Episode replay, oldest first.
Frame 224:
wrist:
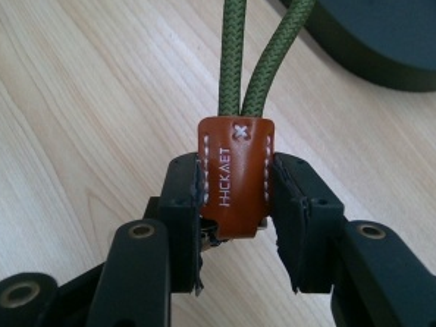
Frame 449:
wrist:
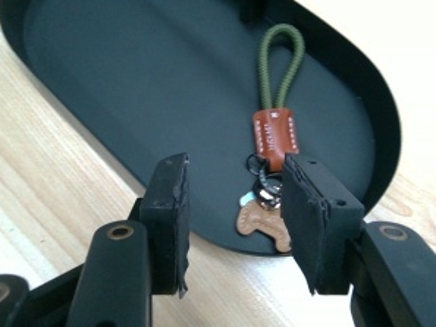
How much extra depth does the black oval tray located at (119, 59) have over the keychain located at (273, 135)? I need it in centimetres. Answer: 3.2
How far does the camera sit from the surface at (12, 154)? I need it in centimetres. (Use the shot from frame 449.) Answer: 21.4
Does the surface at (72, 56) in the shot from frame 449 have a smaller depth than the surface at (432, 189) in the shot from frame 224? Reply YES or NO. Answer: NO
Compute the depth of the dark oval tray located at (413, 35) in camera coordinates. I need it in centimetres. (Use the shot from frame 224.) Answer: 22.0
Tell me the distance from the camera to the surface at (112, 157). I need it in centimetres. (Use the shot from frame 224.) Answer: 20.6
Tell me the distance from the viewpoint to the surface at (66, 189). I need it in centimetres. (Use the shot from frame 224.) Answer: 20.2
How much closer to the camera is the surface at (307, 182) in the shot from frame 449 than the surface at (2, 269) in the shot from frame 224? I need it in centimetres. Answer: 10.6
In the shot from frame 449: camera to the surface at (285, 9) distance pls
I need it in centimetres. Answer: 22.0
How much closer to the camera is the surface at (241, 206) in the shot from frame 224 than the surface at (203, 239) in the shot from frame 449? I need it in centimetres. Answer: 9.8
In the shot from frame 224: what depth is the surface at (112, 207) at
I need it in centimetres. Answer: 20.0
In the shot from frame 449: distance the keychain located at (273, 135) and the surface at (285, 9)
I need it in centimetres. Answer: 9.1
